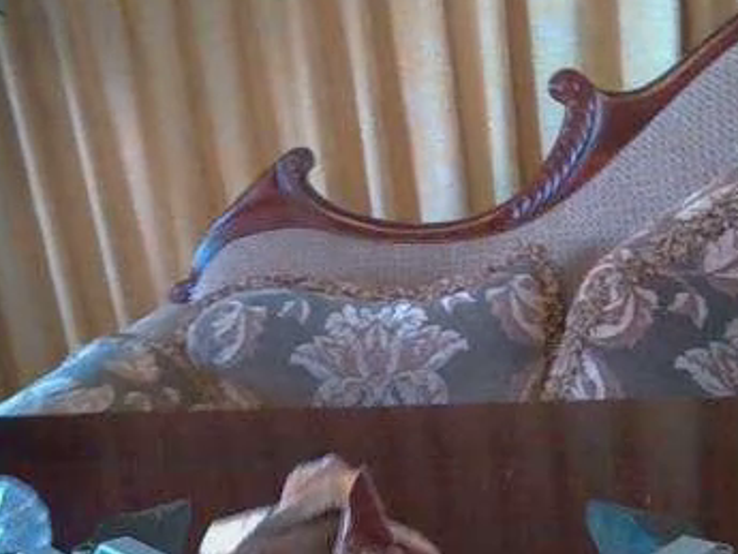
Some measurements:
Is the camera more than 3.7 feet away from the spot at (525, 221)? Yes or no? Yes.
Is the camera more than 2 feet away from the wrapper at (317, 529)? Yes or no? No.
Is the camera more than 4 feet away from the spot at (195, 460)? Yes or no? No.
Is the camera more than 8 feet away from the spot at (319, 272)? Yes or no? No.
Is the camera more than 3 feet away from the spot at (657, 120)? Yes or no? Yes.
